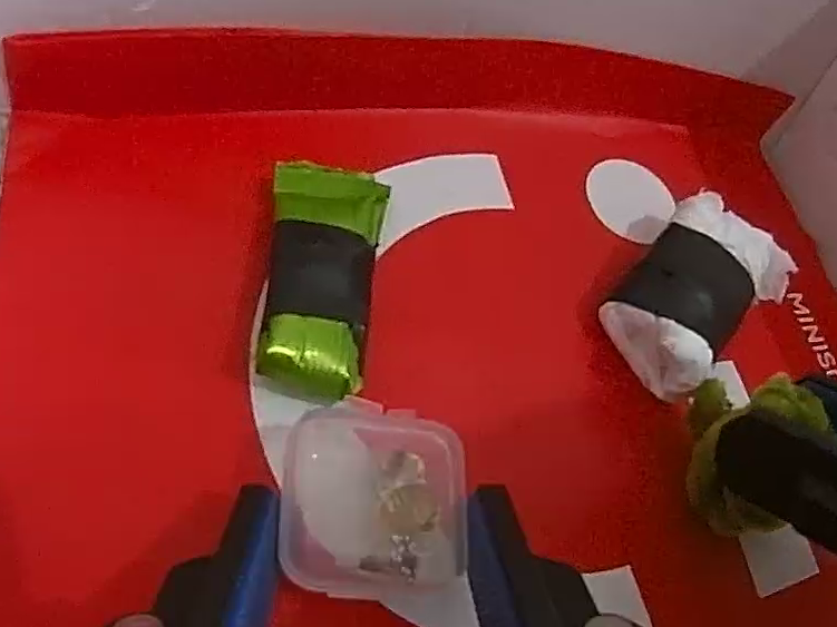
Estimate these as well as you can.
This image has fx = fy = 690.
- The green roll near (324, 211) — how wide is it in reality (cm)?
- 2.2 cm
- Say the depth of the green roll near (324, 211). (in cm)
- 15.5 cm
